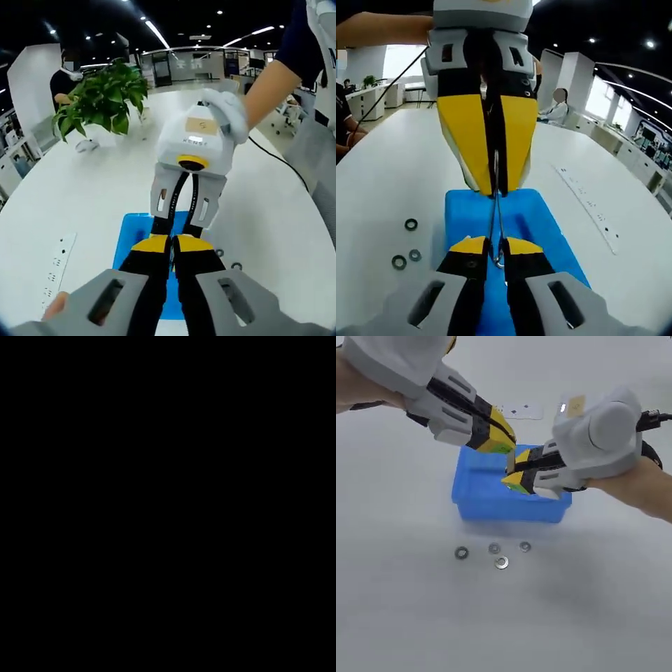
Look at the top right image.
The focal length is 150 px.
<question>Estimate, in the real 3D scene, the distance from the container at (535,216) to the spot at (604,243).
[A] 6.2 in
[B] 12.5 in
[C] 3.1 in
[D] 1.5 in</question>
<answer>A</answer>
<question>Tell me the distance from the viewpoint to the container at (535,216).
[A] 7.5 in
[B] 16.1 in</question>
<answer>A</answer>
<question>what is distance of the spot at (510,124) to the camera
[A] 2.6 in
[B] 0.9 in
[C] 1.5 in
[D] 0.5 in</question>
<answer>A</answer>
<question>Let me know the depth of the spot at (472,221).
[A] 3.9 in
[B] 26.2 in
[C] 7.3 in
[D] 13.8 in</question>
<answer>C</answer>
<question>How far from the camera would you say the spot at (604,243) is?
[A] 14.4 in
[B] 7.7 in</question>
<answer>B</answer>
<question>Would you say the spot at (395,97) or the spot at (458,99) is farther from the camera?
[A] the spot at (458,99)
[B] the spot at (395,97)</question>
<answer>B</answer>
<question>I need to know: is the spot at (488,149) nearer the camera than the spot at (416,258) is?
[A] No
[B] Yes</question>
<answer>B</answer>
